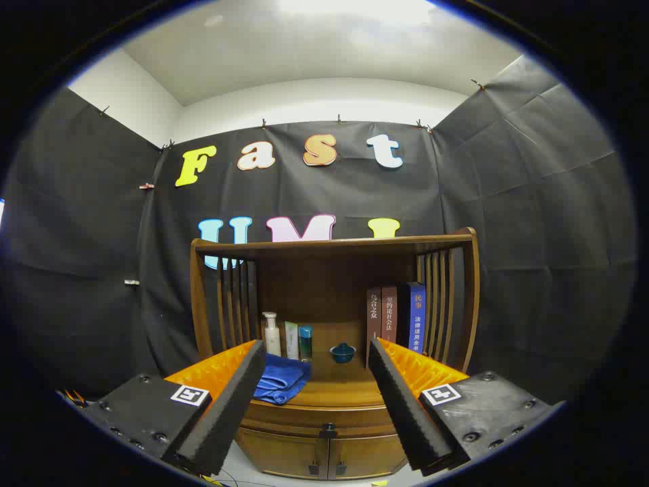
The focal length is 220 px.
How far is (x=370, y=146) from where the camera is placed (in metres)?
1.161

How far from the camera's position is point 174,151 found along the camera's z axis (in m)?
1.251

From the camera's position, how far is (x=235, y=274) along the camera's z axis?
1.891 ft

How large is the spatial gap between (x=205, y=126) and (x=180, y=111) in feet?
2.242

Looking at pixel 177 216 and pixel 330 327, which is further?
pixel 177 216

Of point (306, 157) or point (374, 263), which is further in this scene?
point (306, 157)

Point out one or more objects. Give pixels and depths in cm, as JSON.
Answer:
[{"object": "countertop", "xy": [341, 389], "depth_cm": 39.2}, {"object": "teal bottle", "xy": [305, 342], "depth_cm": 56.6}, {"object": "small blue lidded bowl", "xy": [343, 352], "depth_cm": 54.6}, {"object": "folded blue towel", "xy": [282, 379], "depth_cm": 36.1}, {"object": "shelf", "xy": [334, 245], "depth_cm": 37.8}, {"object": "white pump bottle", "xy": [272, 335], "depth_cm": 57.5}]

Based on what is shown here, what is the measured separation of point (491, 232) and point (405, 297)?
655 millimetres

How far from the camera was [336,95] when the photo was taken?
4.466ft

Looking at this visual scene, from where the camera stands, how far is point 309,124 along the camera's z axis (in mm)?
1226

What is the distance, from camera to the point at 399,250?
19.42 inches

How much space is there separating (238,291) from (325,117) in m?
1.376

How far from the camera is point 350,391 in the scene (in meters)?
0.383

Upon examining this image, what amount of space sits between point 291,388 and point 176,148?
71.74 inches

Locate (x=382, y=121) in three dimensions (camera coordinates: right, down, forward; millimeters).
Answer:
(398, -951, 1247)

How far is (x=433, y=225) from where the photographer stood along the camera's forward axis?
3.441 ft

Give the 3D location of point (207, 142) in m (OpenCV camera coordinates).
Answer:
(-0.822, -0.836, 1.256)

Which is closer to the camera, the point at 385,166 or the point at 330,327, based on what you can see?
the point at 330,327
